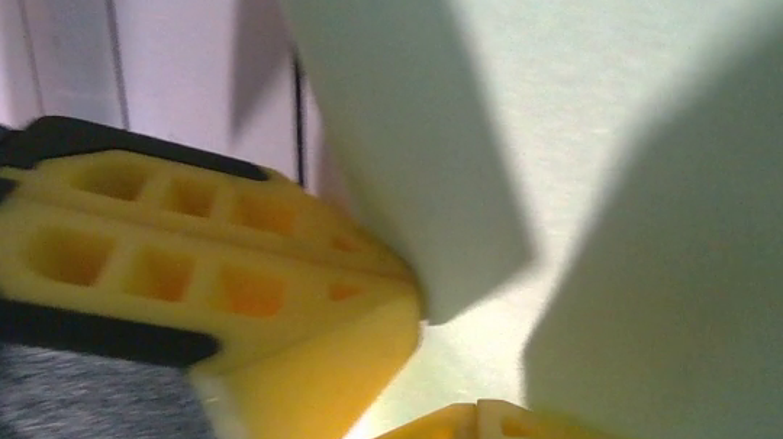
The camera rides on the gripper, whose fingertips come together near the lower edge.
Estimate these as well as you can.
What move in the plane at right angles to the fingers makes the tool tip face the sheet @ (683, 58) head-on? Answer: Slide 0.023 meters right and 0.060 meters up.
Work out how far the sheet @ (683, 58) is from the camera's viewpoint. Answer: That's 0.065 meters.
